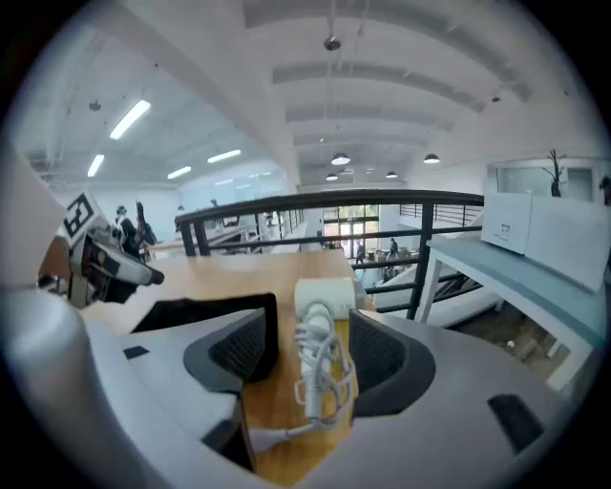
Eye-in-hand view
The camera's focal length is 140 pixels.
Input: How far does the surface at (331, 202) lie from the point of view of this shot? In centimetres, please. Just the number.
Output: 68.3
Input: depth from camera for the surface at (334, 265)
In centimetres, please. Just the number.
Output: 47.5
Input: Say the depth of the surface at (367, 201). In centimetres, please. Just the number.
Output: 66.8
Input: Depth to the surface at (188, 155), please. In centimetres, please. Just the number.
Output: 401.3
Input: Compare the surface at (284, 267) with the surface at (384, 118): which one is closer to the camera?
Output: surface at (284, 267)
